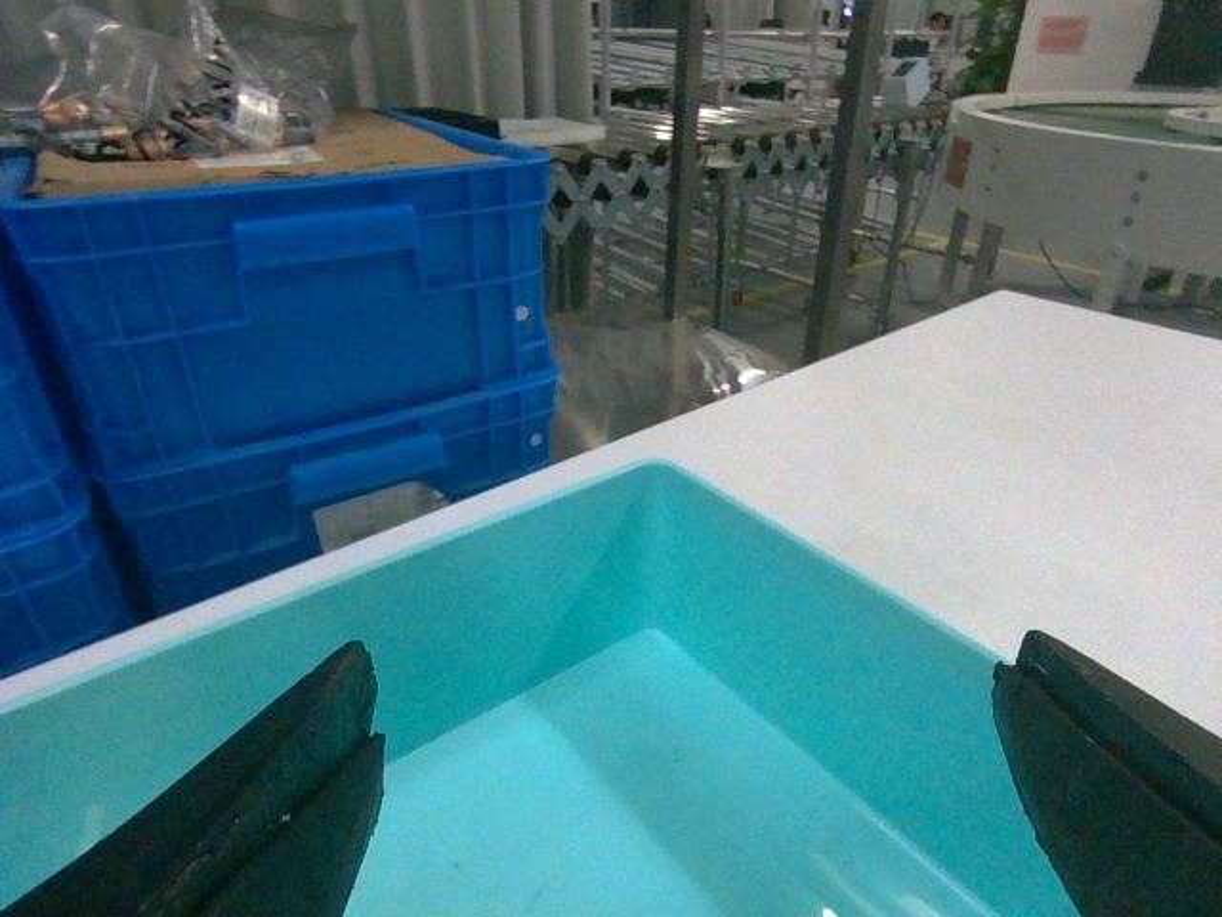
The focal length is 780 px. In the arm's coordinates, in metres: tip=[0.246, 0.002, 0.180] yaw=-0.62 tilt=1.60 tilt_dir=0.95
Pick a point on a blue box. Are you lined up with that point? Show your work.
Blue box: at (629, 631)
Where the gripper would land if it went straight down: below the picture
Offset right in the picture ~ -0.013 m
Offset up in the picture ~ 0.229 m
Picture right, in the arm's axes = (cos(yaw), sin(yaw)) = (cos(-0.62), sin(-0.62)) = (0.814, -0.581)
Picture up, in the arm's axes = (-sin(yaw), cos(yaw)) = (0.581, 0.814)
Move = offset right * picture right + offset up * picture up = -0.013 * (0.814, -0.581) + 0.229 * (0.581, 0.814) = (0.122, 0.194) m
New position = tip + move = (0.246, 0.002) + (0.122, 0.194) = (0.368, 0.196) m
Length of the move = sqrt(0.122**2 + 0.194**2) = 0.229 m
Lined up (within 0.02 m)? 0.229 >= 0.02, so no
